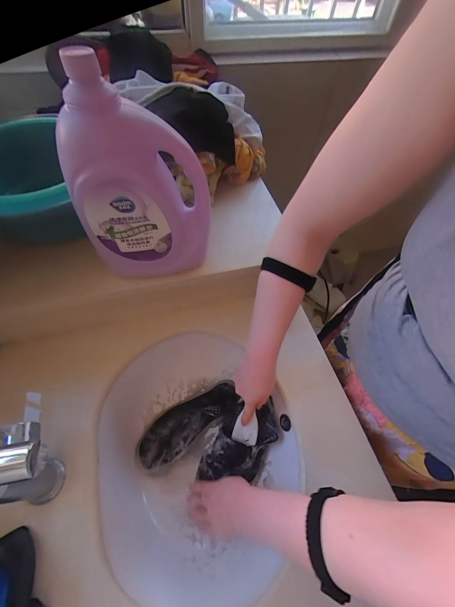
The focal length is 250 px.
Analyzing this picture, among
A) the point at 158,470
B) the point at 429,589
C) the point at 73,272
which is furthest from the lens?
the point at 158,470

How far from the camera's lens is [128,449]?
1.792 feet

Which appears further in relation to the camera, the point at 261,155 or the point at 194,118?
the point at 261,155

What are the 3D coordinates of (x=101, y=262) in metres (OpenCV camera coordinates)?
(-0.228, -0.074, 0.458)

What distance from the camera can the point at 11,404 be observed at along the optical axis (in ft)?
1.686

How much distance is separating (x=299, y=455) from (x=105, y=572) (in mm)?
318

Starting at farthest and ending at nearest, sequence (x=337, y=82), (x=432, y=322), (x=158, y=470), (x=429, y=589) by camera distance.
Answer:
(x=337, y=82), (x=158, y=470), (x=432, y=322), (x=429, y=589)

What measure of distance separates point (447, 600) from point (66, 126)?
53.3 cm

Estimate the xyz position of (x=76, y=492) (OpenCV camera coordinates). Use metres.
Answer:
(-0.234, 0.293, 0.392)

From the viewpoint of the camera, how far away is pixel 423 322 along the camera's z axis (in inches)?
10.77

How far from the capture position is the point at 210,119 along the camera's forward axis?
1.597ft

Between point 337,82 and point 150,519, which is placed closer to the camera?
point 150,519

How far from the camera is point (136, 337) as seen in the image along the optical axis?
0.572 metres

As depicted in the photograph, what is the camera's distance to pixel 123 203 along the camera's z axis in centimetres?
33.8

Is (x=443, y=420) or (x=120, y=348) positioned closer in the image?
(x=443, y=420)

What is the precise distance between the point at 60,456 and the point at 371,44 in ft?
4.586

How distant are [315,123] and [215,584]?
1.540 m

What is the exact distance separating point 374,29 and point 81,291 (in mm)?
1195

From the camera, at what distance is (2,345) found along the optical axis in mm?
498

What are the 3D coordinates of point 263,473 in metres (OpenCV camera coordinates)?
(0.071, 0.338, 0.503)

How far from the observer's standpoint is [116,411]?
1.858 ft

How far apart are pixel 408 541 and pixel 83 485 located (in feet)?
1.426

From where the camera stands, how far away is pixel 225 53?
2.482ft
